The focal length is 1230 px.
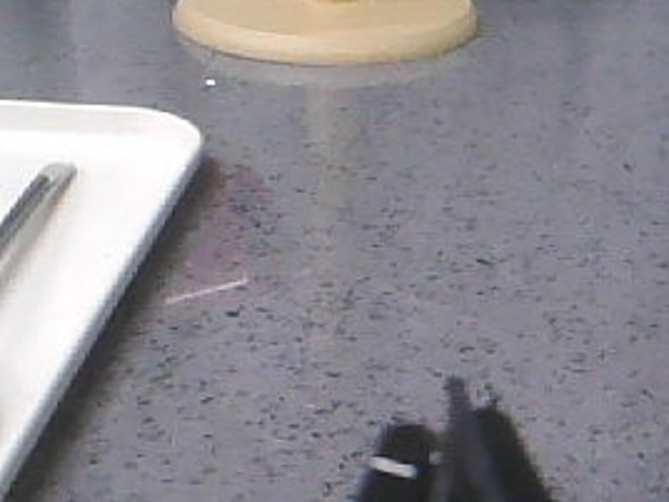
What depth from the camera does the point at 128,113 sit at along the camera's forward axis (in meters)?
0.445

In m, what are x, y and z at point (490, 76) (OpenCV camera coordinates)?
(0.068, -0.077, 0.533)

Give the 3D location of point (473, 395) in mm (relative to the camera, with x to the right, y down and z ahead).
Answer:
(34, 36, 303)

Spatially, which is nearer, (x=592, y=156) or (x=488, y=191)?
(x=488, y=191)

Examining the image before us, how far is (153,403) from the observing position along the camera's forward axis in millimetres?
303

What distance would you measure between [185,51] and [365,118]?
0.116 meters

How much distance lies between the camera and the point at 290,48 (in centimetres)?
54.8

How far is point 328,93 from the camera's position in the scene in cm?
51.0

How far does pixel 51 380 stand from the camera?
0.286m

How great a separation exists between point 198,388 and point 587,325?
107 millimetres

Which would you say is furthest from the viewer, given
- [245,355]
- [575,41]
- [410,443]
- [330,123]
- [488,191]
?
[575,41]

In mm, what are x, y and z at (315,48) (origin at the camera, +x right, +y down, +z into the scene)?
(-8, -90, 547)

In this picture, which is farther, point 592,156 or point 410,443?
point 592,156

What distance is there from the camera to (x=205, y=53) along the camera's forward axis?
557 mm

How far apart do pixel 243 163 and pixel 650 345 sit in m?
0.174

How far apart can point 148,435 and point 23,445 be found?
0.032m

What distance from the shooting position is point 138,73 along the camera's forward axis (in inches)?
20.87

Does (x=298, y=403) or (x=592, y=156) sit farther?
(x=592, y=156)

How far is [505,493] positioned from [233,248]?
0.286m

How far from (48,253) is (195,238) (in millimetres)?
44

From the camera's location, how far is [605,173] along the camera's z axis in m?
0.433

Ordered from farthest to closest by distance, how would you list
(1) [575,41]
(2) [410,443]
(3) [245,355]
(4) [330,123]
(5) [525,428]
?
(1) [575,41] > (4) [330,123] > (3) [245,355] > (5) [525,428] > (2) [410,443]

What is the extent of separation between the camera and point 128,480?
27.6 centimetres
